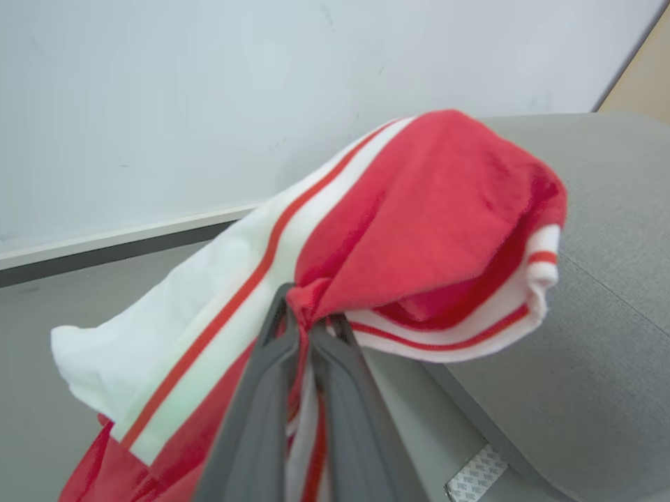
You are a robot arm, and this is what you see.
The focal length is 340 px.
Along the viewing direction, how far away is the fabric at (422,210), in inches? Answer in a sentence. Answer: Its depth is about 4.1in.
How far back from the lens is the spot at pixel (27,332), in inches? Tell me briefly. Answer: About 18.8in.
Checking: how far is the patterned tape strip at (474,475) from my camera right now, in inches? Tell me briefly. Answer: About 19.7in from the camera.
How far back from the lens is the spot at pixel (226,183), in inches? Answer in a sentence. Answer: That's 26.8in.
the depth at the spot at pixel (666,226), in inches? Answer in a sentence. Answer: The spot at pixel (666,226) sits about 16.8in away.
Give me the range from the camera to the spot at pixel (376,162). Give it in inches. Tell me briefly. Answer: Maybe 4.4in.
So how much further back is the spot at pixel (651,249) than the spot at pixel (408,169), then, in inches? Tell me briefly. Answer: Around 11.4in, I think.
